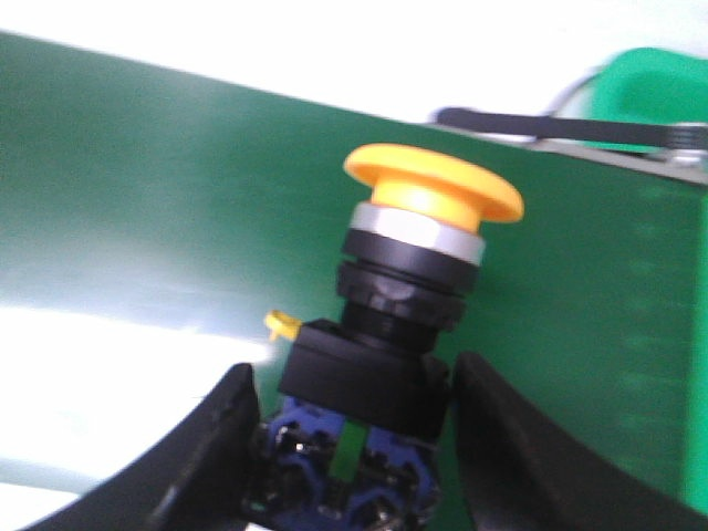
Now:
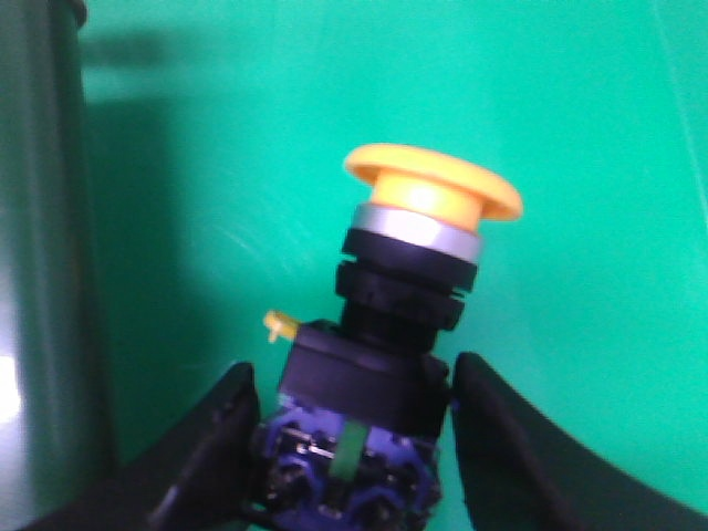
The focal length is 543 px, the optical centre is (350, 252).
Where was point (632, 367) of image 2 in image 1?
out of view
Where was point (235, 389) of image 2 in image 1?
on the gripper
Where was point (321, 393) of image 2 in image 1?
moved
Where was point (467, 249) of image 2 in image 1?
moved
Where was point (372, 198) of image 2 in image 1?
moved
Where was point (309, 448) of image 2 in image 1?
moved
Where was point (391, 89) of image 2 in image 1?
out of view
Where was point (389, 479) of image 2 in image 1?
moved
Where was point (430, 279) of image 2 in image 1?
moved
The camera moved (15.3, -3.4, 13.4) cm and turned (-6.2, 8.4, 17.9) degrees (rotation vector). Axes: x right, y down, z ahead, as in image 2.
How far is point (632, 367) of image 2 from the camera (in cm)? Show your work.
In image 1: out of view, so can't triangulate
Depth by eye: about 18.8 cm
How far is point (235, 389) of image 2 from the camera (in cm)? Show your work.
In image 1: it moves with the camera, so can't triangulate
Depth by eye: about 10.0 cm
